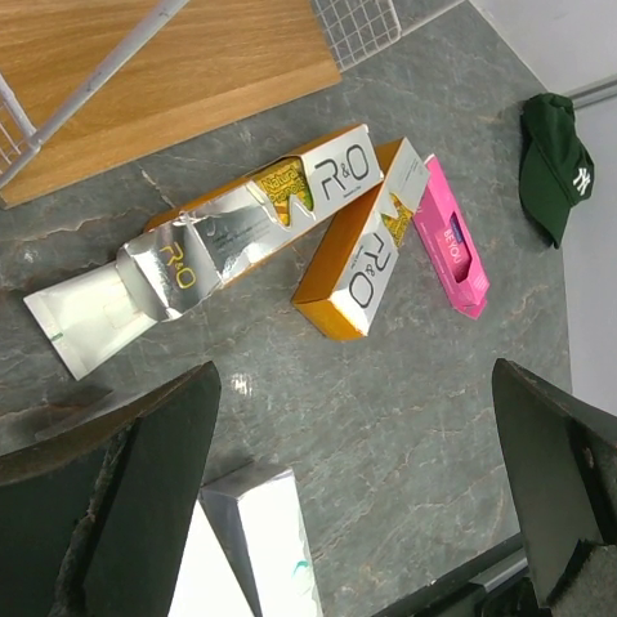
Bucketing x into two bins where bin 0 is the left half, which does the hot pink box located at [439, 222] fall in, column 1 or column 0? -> column 1
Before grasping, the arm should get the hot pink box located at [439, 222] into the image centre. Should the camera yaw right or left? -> right
